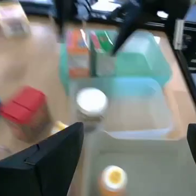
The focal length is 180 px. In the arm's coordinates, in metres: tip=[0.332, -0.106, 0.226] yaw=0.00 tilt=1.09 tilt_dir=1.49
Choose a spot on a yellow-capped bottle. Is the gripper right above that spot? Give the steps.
Yellow-capped bottle: pixel (114, 178)
Spot straight below the gripper: (109, 191)
Offset right in the image ≈ 0.004 m
Offset up in the image ≈ 0.014 m
Image right, in the arm's axes = (cos(yaw), sin(yaw)) = (cos(0.00), sin(0.00)) = (1.000, 0.000)
Image up, in the arm's axes = (-sin(yaw), cos(yaw)) = (0.000, 1.000)
Move = offset right · image right + offset up · image up = 0.004 · (1.000, 0.000) + 0.014 · (0.000, 1.000) = (0.004, 0.014) m
Target = tip + move = (0.332, -0.106) + (0.004, 0.014) = (0.336, -0.092) m
Distance to move = √(0.004² + 0.014²) = 0.015 m
Lined up (within 0.02 m)? 0.015 < 0.02, so yes
